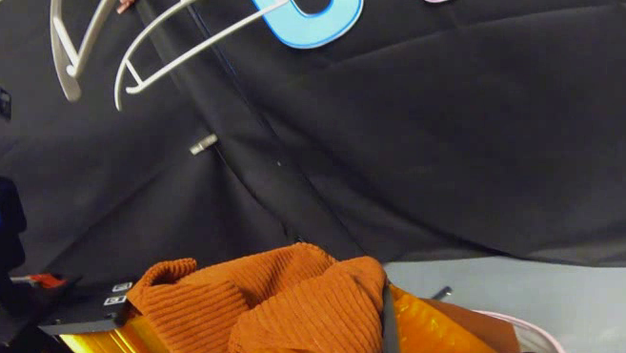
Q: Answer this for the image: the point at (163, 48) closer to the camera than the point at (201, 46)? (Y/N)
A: N
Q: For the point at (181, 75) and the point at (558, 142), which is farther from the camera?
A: The point at (181, 75)
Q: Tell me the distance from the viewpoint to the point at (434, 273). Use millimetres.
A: 852 millimetres
